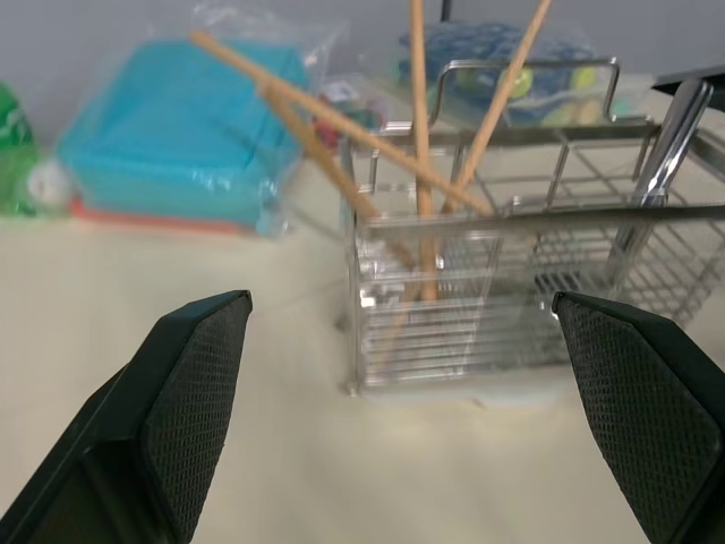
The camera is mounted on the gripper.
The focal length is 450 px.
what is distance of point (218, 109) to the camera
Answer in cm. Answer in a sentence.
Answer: Looking through the camera, point (218, 109) is about 39.8 centimeters away.
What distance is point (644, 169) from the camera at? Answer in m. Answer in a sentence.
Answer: The depth of point (644, 169) is 0.258 meters.
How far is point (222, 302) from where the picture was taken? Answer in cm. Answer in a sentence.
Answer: From the viewpoint of this photo, point (222, 302) is 8.7 centimeters away.
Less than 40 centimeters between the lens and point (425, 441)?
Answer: yes
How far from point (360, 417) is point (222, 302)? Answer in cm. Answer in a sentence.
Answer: The actual distance between point (222, 302) and point (360, 417) is close to 20.0 centimeters.
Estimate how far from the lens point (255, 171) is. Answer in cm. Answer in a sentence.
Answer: The camera is separated from point (255, 171) by 36.2 centimeters.
